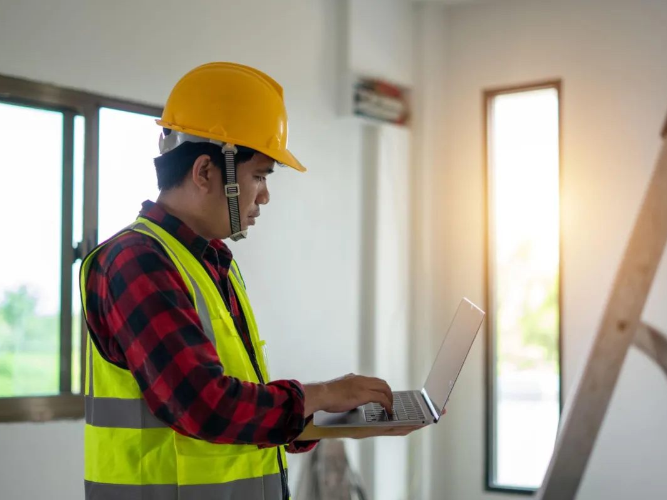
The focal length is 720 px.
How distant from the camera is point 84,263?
120cm

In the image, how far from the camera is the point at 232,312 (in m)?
1.36

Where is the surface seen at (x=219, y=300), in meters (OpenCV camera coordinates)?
(-0.20, 0.09, 1.27)

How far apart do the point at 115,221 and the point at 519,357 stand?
7.64 ft

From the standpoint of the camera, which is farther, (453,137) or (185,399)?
(453,137)

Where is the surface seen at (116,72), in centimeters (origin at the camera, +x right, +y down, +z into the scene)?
(-74, -60, 245)

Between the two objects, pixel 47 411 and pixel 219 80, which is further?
pixel 47 411

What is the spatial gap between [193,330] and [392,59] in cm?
304

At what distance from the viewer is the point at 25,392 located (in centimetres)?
227

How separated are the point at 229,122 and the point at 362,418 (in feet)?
2.01

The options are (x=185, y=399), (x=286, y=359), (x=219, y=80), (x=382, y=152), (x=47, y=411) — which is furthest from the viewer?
(x=382, y=152)

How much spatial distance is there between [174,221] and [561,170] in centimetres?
286

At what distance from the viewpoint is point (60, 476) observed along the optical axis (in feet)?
7.36

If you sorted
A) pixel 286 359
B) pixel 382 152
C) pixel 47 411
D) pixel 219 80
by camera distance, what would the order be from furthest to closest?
pixel 382 152 → pixel 286 359 → pixel 47 411 → pixel 219 80

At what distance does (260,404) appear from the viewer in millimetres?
1119

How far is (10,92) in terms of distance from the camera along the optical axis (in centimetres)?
216

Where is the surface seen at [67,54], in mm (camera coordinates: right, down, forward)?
(-842, -621, 2292)

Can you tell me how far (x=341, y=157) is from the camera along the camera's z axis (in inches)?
138

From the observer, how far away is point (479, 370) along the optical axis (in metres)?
3.92

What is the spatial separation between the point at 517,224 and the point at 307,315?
137 cm

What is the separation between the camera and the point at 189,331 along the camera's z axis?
1090 mm

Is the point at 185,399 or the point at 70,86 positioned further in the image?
the point at 70,86

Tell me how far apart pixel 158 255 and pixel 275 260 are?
195 centimetres
